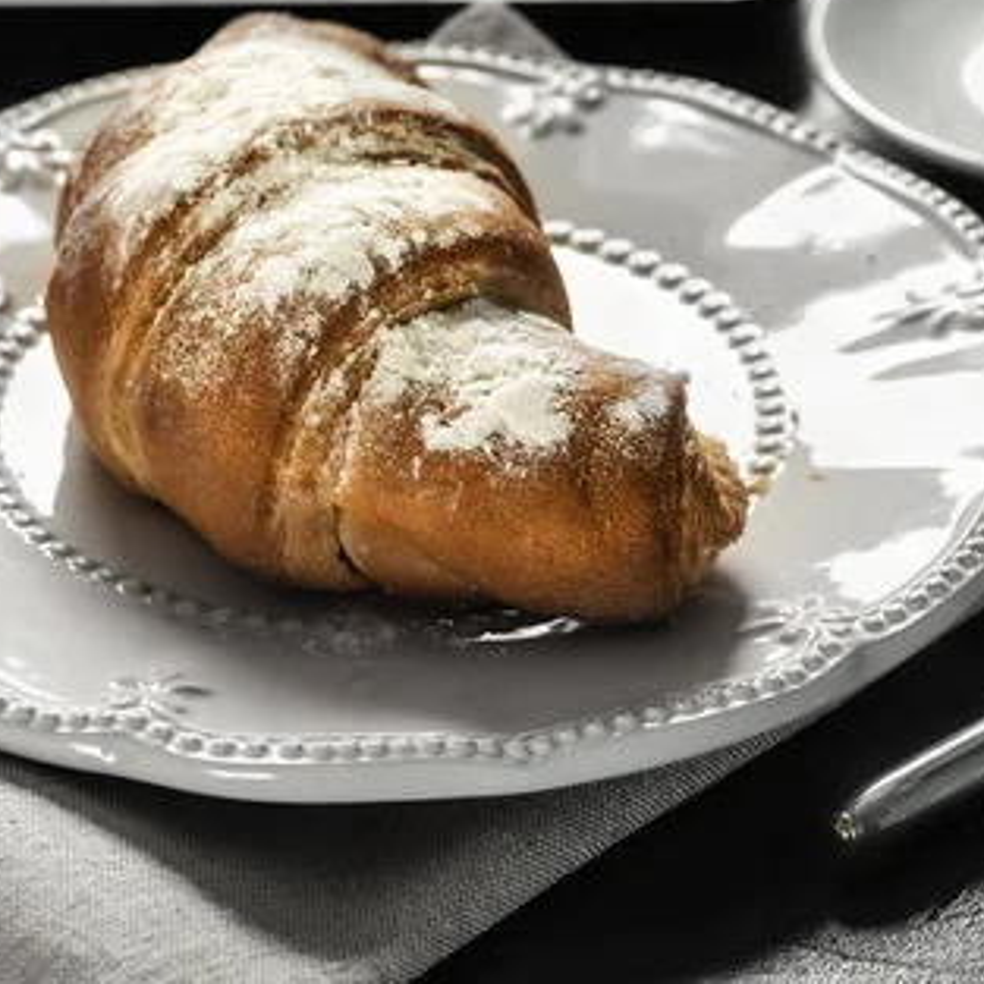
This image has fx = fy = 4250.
> Tell me which of the surface at (x=139, y=187) and the surface at (x=869, y=51) sits nearer to the lens. Use a full sentence.
In the depth comparison of the surface at (x=139, y=187) and the surface at (x=869, y=51), the closer one is the surface at (x=139, y=187).
> How far is the croissant seen at (x=366, y=347) from where the picture was taken? Use a full sentence.
The camera sees the croissant seen at (x=366, y=347) at a depth of 631 mm.
> What distance is the surface at (x=444, y=325) from the camera at? Use a full sentence.
The surface at (x=444, y=325) appears at a camera distance of 639 mm.
> Tell me how far it is between the croissant seen at (x=366, y=347) and the surface at (x=444, y=325). Use a full sentence.
Between the croissant seen at (x=366, y=347) and the surface at (x=444, y=325), the distance is 14 mm.
